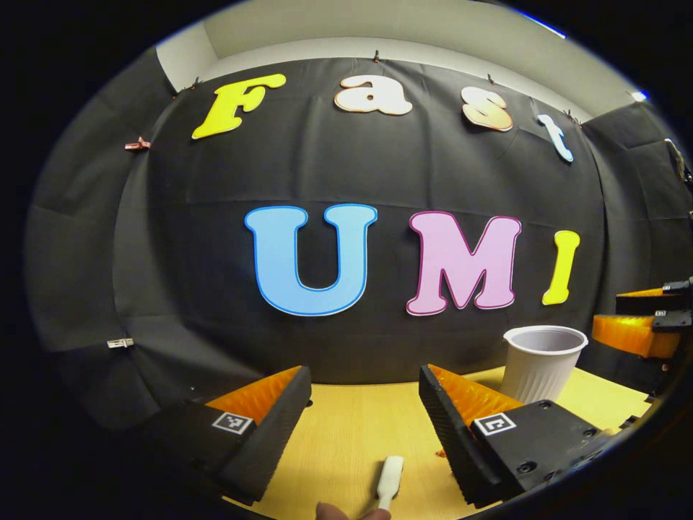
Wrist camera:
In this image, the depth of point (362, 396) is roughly sixty centimetres.
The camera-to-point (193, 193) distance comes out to fifty-four centimetres.
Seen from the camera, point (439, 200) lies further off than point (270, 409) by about forty-eight centimetres.
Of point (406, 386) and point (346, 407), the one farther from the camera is point (406, 386).
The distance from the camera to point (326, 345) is fifty-nine centimetres.
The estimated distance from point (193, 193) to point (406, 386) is ninety-four centimetres.
